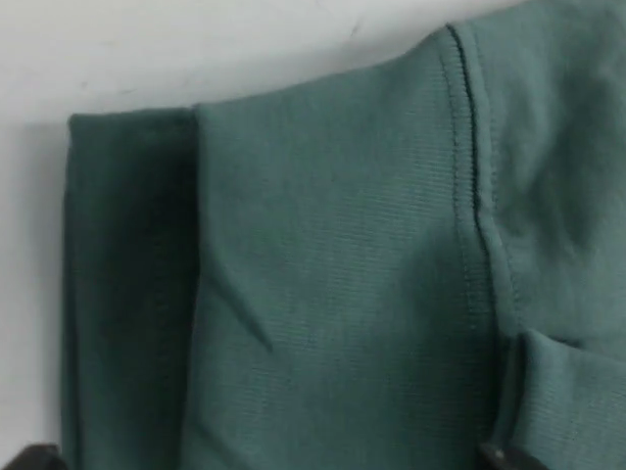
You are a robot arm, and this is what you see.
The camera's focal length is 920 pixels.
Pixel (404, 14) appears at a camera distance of 21 cm.
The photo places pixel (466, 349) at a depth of 17 cm.
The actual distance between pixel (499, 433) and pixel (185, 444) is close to 5 cm.
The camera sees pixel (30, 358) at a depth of 17 cm.
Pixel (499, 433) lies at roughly 16 cm from the camera.
